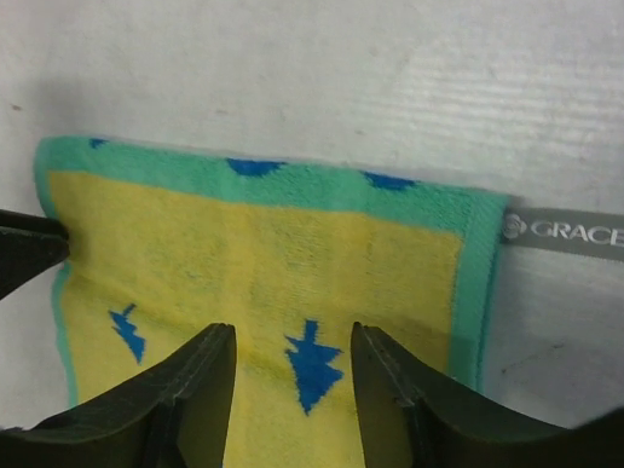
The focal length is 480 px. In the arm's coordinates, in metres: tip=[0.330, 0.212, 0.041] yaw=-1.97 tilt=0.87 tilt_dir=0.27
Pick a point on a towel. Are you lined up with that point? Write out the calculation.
Towel: pixel (289, 252)
Spot straight below the gripper: (340, 302)
Offset right in the picture ≈ -0.023 m
Offset up in the picture ≈ 0.016 m
Picture right, in the arm's axes = (cos(yaw), sin(yaw)) = (cos(-1.97), sin(-1.97)) = (-0.389, -0.921)
Picture up, in the arm's axes = (-sin(yaw), cos(yaw)) = (0.921, -0.389)
Move = offset right · picture right + offset up · picture up = -0.023 · (-0.389, -0.921) + 0.016 · (0.921, -0.389) = (0.024, 0.015) m
New position = tip + move = (0.330, 0.212) + (0.024, 0.015) = (0.354, 0.227) m
Length of the move = √(0.024² + 0.015²) = 0.028 m
Lined up (within 0.02 m)? 0.028 ≥ 0.02, so no
